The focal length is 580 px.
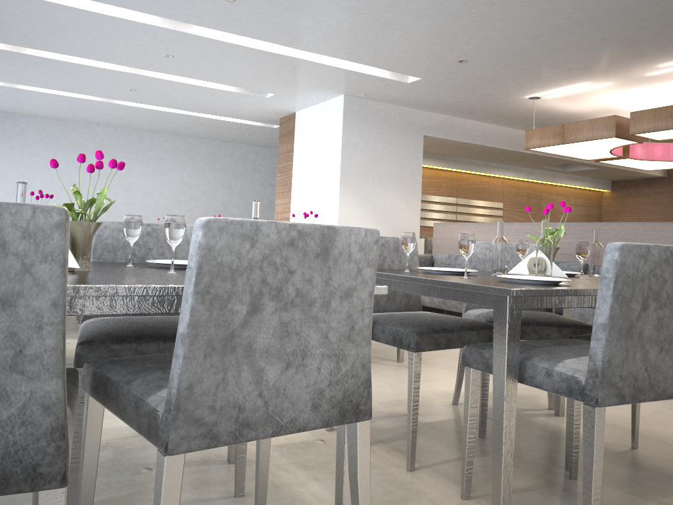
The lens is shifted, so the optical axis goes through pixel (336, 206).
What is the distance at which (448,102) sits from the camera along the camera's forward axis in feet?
23.5

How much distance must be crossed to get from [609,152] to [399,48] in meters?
3.01

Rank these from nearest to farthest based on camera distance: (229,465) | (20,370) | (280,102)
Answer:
(20,370)
(229,465)
(280,102)

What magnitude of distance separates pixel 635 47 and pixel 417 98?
8.57ft

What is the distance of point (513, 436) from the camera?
1.47 meters

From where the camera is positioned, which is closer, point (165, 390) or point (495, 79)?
point (165, 390)

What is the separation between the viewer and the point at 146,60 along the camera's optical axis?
6016 mm

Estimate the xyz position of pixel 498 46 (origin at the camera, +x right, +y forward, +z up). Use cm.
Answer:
(142, 510, 141)

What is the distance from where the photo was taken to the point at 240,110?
8185 millimetres

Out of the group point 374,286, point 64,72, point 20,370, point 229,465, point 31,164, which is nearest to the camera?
point 20,370

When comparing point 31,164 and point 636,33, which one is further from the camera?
point 31,164

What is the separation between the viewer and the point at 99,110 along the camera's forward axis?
871 centimetres

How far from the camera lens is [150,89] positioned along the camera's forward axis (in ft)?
23.7

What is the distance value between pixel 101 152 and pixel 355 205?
19.1 feet

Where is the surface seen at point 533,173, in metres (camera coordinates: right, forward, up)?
(3.51, 10.33, 0.58)

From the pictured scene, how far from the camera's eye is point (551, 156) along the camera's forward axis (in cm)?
893

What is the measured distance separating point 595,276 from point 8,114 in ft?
30.8

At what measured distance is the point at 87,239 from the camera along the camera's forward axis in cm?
132

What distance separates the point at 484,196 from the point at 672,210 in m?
3.51

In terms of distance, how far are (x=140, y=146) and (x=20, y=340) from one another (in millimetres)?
9989

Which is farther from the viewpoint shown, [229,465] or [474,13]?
[474,13]

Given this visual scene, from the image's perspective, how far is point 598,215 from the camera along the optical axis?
37.9 ft

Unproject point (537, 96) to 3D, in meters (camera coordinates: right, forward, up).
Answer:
(2.31, 6.68, 1.27)
